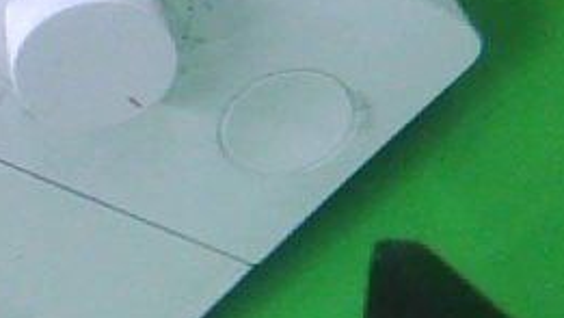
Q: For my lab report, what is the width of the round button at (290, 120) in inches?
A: 1.3 in
